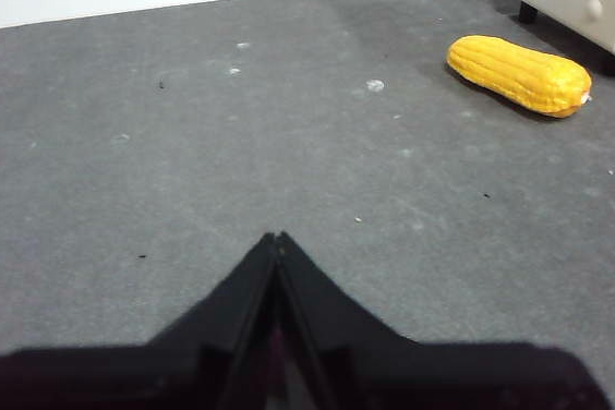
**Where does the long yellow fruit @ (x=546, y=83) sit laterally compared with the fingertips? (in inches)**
right: 7.8

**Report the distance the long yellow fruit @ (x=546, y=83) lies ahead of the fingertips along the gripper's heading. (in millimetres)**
255

